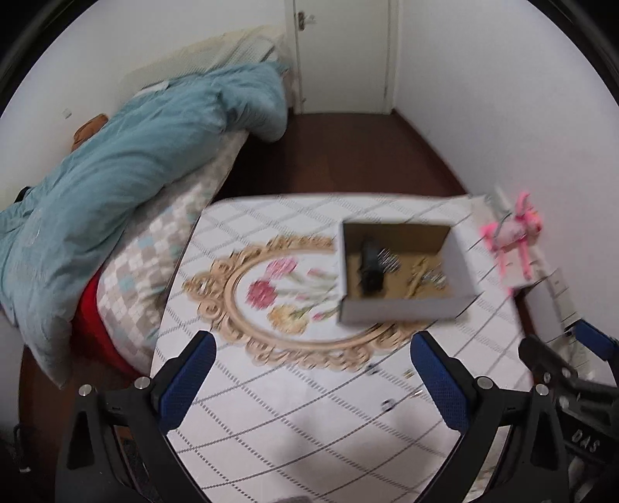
1. Which is farther away in this picture, point (136, 171) or point (323, 99)?
I'd go with point (323, 99).
2. Which of point (292, 151) or point (396, 95) is the shorter distance from the camera?
That's point (292, 151).
3. I want the one farther from the camera, point (172, 116) or point (226, 405).
Point (172, 116) is the farther one.
4. What's the range from the camera to point (397, 378)? A rough figure will do.
About 0.25 meters.
